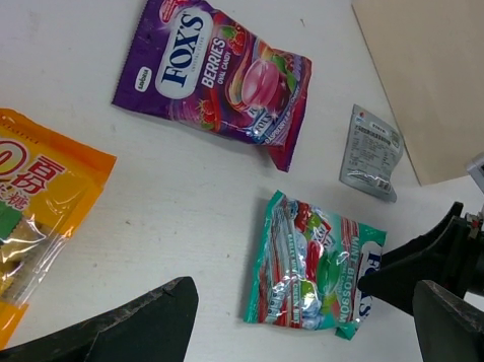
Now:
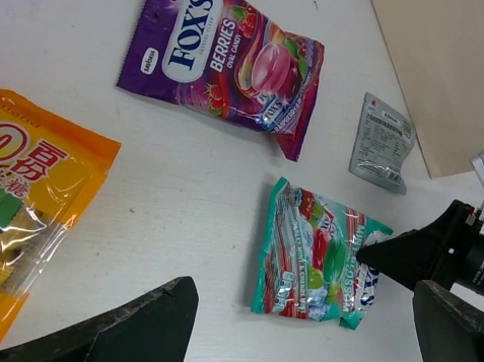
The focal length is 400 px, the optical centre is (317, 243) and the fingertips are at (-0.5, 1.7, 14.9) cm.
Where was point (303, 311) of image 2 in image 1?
[297, 322]
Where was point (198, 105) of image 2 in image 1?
[190, 120]
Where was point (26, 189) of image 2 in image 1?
[26, 202]
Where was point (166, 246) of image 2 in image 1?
[162, 257]
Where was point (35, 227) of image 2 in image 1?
[34, 238]
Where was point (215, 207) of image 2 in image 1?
[210, 218]
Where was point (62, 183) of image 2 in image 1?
[60, 195]
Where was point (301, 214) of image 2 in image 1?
[296, 227]
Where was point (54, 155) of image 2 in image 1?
[52, 169]
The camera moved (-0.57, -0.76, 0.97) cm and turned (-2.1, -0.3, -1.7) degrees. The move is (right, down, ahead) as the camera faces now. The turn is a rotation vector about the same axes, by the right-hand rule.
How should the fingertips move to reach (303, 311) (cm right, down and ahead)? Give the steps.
Same point in image 1: (297, 322)
Lens distortion: small
Without the rotation = (297, 322) rotated by (2.1, 0.3, 1.7) degrees = (297, 306)
Disparity in x = 297 - 303 = -6 px, too small to triangulate
Estimated depth ≈ 39.4 cm
Right of the camera = (x - centre x) × depth / focal length = (303 - 317) × 39.4 / 400 = -1.4 cm
Down from the camera = (y - centre y) × depth / focal length = (311 - 243) × 39.4 / 400 = 6.7 cm
From the fingertips = (right, down, depth) - fingertips = (-1.4, 6.7, 39.4) - (-0.5, 1.7, 14.9) = (-0.9, 5.0, 24.5) cm
Is that point where the fingertips would close? no
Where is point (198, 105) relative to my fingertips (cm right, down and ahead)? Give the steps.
Same point in image 1: (190, 120)
Lens distortion: small
Without the rotation = (190, 120) rotated by (2.1, 0.3, 1.7) degrees = (195, 100)
Disparity in y = 100 - 105 = -5 px, too small to triangulate
Estimated depth ≈ 34.1 cm
Right of the camera = (x - centre x) × depth / focal length = (198 - 317) × 34.1 / 400 = -10.1 cm
Down from the camera = (y - centre y) × depth / focal length = (105 - 243) × 34.1 / 400 = -11.8 cm
From the fingertips = (right, down, depth) - fingertips = (-10.1, -11.8, 34.1) - (-0.5, 1.7, 14.9) = (-9.6, -13.5, 19.2) cm
Is that point where the fingertips would close? no
